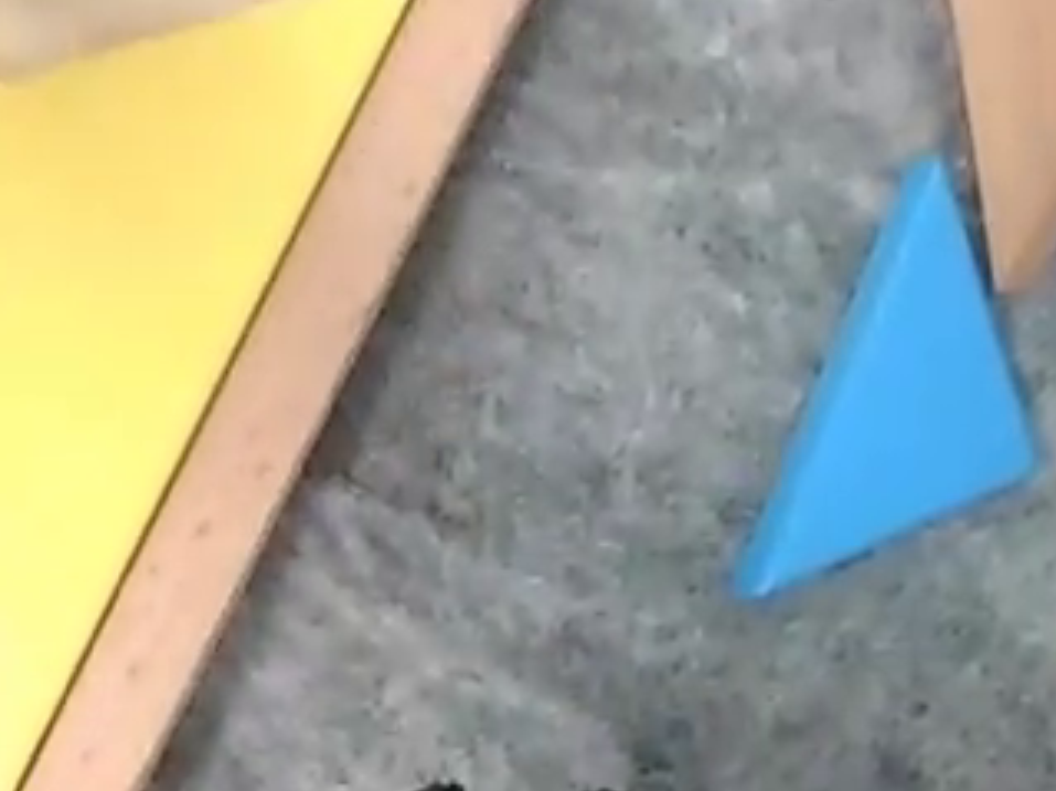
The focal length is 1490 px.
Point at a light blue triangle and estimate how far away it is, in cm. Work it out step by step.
Pixel: (915, 418)
Opposite edges: (825, 371), (1034, 463)
Apparent size = √((1034 - 825)² + (463 - 371)²) = 228 px
Real size ≈ 2.4 cm
Distance = focal length · real size / apparent size = 1490 · 2.4 / 228 = 15.7 cm
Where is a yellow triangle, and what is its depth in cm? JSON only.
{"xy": [18, 269], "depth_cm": 14.4}
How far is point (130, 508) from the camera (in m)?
0.146
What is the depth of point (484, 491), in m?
0.159
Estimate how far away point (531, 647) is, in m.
0.159
